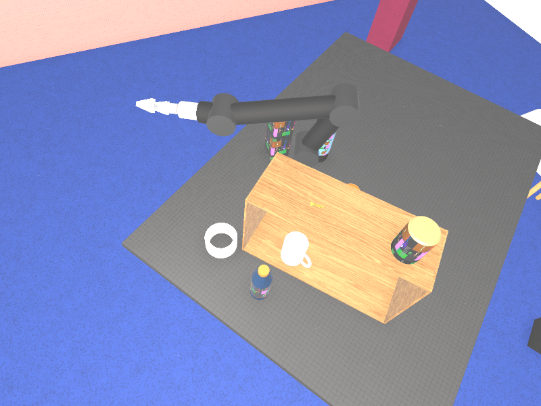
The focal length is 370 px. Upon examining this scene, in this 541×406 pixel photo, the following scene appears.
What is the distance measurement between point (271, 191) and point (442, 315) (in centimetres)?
67.0

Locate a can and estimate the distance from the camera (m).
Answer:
[416, 239], 0.780 m

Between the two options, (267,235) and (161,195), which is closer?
(267,235)

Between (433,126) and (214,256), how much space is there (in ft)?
3.541

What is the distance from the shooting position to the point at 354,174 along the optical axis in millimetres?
1377

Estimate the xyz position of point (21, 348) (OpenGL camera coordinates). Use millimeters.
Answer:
(-1166, -684, -1720)

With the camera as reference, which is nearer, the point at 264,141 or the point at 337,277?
the point at 337,277

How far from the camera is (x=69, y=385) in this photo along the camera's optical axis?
5.449ft

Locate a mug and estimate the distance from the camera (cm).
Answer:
(297, 246), 118.8 cm

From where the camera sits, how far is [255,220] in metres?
1.141

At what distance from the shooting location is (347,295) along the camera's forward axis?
1.122m

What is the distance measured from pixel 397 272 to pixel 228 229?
53.6 centimetres

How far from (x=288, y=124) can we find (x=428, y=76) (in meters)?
0.909

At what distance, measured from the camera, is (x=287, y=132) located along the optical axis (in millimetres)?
1270

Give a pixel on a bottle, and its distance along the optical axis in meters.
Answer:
(261, 282), 0.984 meters

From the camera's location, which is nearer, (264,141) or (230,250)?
(230,250)

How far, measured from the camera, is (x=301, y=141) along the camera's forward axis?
45.89 inches

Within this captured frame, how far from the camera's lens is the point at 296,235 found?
1.128 meters

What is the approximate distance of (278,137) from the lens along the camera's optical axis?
1278mm

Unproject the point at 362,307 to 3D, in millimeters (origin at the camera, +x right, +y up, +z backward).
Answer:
(279, -315, -1106)
